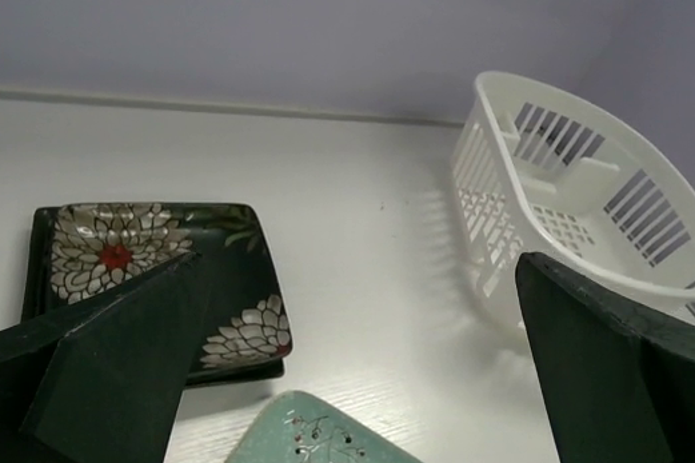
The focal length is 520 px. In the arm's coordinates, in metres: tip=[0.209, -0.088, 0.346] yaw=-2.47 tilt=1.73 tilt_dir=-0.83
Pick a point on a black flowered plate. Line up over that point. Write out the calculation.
Black flowered plate: at (91, 250)
Going straight down, the gripper lands: below the picture
Gap right in the picture ~ -0.165 m
Gap up in the picture ~ 0.227 m
Picture right, in the arm's axes = (cos(yaw), sin(yaw)) = (cos(-2.47), sin(-2.47)) = (-0.783, -0.622)
Picture up, in the arm's axes = (-sin(yaw), cos(yaw)) = (0.622, -0.783)
Move = gap right * picture right + gap up * picture up = -0.165 * (-0.783, -0.622) + 0.227 * (0.622, -0.783) = (0.270, -0.075) m
New position = tip + move = (0.209, -0.088) + (0.270, -0.075) = (0.479, -0.163) m
Distance to move = sqrt(0.270**2 + (-0.075)**2) = 0.280 m
Lined up already (within 0.02 m)? 0.280 >= 0.02, so no
